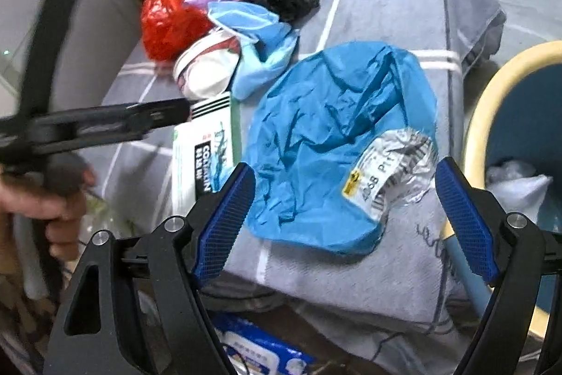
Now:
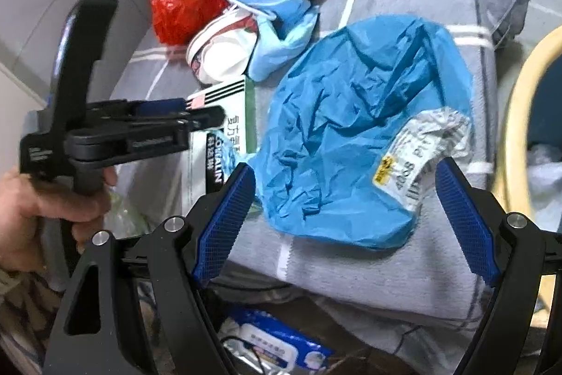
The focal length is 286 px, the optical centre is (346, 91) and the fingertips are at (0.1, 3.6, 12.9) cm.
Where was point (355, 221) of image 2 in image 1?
[326, 229]
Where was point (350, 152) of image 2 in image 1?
[323, 166]
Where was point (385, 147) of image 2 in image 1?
[353, 162]
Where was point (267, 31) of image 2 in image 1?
[249, 54]
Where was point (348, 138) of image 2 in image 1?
[321, 154]
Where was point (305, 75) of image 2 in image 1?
[283, 96]
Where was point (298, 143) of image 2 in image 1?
[275, 158]
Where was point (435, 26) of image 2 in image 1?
[403, 53]
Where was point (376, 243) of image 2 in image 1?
[344, 248]
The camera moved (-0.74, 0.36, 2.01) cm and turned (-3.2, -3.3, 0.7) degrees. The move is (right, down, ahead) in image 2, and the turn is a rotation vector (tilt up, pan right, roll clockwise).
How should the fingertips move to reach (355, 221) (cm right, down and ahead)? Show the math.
Match in image 1: (326, 229)
Lens distortion: too large to triangulate
Depth: about 15.1 cm
Right of the camera: about 0.5 cm
Down from the camera: about 7.4 cm
From the fingertips = (right, down, depth) - fingertips = (0.5, 7.4, 15.1) - (0.1, 3.6, 12.9) = (0.4, 3.8, 2.2) cm
Between the fingers? no
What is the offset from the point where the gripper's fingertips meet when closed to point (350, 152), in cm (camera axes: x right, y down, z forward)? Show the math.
Match in image 1: (323, 166)
Lens distortion: too large to triangulate
Depth: about 17.7 cm
Right of the camera = (x - centre x) * depth / focal length = (350 - 346) * 17.7 / 286 = 0.2 cm
Down from the camera = (y - centre y) * depth / focal length = (152 - 91) * 17.7 / 286 = 3.8 cm
From the fingertips = (right, down, depth) - fingertips = (0.2, 3.8, 17.7) - (0.1, 3.6, 12.9) = (0.1, 0.2, 4.8) cm
Between the fingers? no
